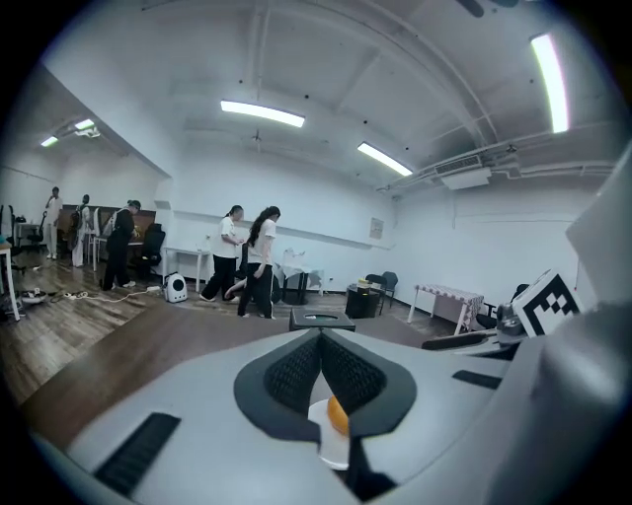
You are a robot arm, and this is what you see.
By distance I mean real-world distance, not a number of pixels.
Pixel (x=278, y=127) and pixel (x=225, y=181) sit about 175 cm from each other.
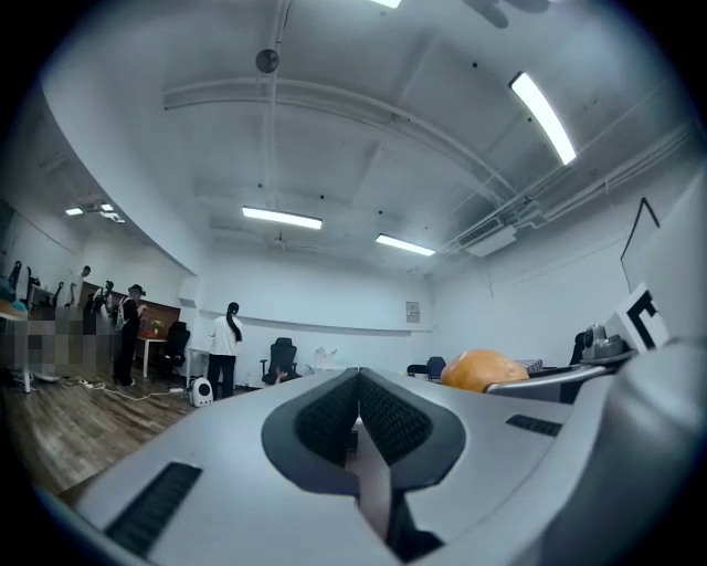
Pixel (x=251, y=377) and pixel (x=445, y=345) sit about 490 cm from each other.
